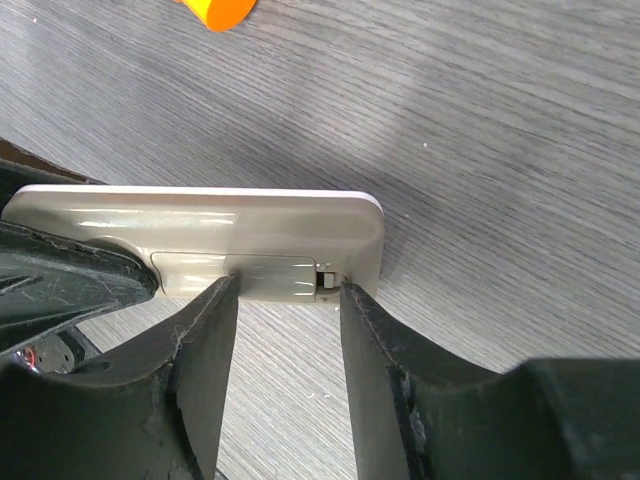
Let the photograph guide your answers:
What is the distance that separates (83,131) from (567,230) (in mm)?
250

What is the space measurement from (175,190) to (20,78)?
213mm

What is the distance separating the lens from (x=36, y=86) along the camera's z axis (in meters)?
0.26

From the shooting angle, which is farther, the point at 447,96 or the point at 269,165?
the point at 269,165

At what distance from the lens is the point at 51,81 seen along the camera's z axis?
0.818 feet

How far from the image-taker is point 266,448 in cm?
24.7

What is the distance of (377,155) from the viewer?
155mm

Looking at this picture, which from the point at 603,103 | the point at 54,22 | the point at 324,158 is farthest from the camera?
the point at 54,22

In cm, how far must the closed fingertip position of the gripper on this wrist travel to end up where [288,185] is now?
5.1

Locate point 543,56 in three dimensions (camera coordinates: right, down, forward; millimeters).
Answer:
(61, -50, 121)

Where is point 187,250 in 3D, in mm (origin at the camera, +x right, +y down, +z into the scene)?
(-45, 4, 144)

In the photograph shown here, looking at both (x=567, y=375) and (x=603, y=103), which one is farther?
(x=603, y=103)

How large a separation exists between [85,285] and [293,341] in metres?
0.10

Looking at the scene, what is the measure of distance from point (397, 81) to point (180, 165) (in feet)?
0.39

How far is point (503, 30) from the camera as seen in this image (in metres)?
0.12

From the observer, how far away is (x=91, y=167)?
0.833 feet

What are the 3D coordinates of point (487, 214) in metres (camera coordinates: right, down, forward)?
(0.054, -0.008, 0.142)

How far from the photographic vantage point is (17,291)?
139mm

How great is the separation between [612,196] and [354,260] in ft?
0.24

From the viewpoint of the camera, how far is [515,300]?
14.6 cm

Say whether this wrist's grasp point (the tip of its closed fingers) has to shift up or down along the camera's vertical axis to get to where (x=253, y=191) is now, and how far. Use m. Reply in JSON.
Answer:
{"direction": "up", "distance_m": 0.033}

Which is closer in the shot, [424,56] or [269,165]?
[424,56]

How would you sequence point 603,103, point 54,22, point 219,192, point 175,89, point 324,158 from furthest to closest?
point 54,22 → point 175,89 → point 324,158 → point 219,192 → point 603,103

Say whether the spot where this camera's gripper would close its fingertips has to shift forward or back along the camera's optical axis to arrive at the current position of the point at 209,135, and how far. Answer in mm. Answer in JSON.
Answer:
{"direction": "forward", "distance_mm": 46}

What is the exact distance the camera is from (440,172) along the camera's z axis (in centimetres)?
14.6

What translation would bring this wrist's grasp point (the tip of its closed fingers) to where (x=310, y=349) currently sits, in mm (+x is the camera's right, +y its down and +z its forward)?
(7, 34, 54)
